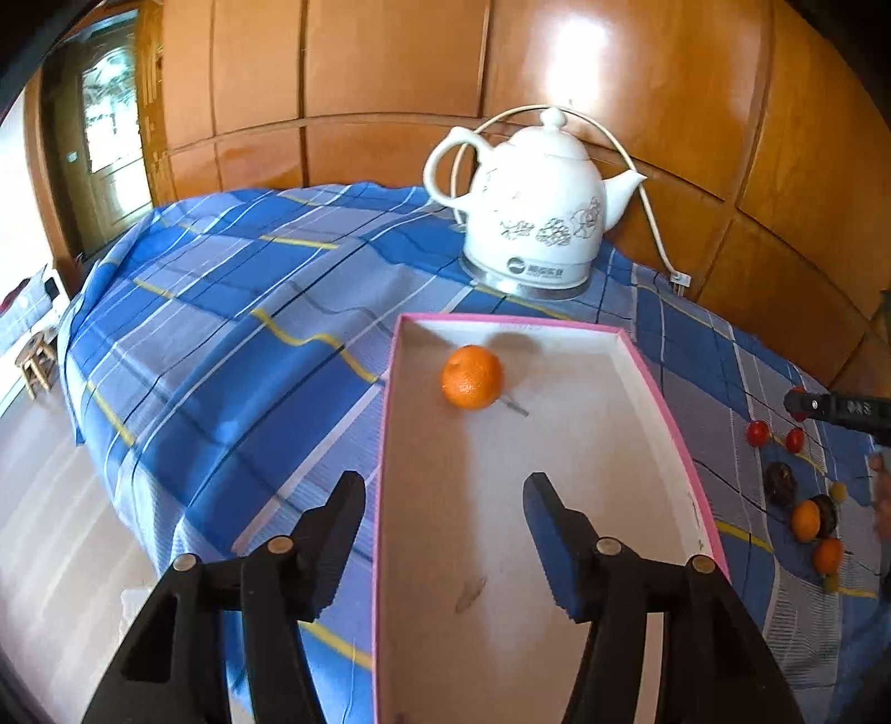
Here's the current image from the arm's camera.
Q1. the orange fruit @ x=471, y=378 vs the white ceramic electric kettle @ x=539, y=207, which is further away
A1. The white ceramic electric kettle

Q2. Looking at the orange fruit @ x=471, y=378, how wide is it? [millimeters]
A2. 39 millimeters

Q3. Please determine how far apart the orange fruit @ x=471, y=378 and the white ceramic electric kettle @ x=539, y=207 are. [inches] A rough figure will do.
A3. 7 inches

